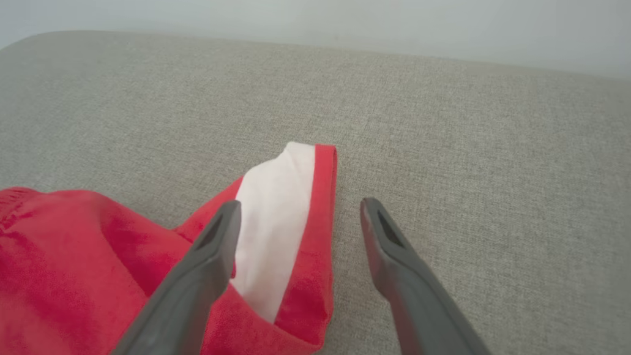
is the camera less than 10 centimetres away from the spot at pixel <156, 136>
no
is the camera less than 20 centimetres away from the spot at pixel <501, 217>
yes
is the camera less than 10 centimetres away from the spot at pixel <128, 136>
no
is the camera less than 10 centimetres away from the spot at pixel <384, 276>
yes
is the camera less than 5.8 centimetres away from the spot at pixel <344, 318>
no
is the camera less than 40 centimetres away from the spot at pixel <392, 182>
yes
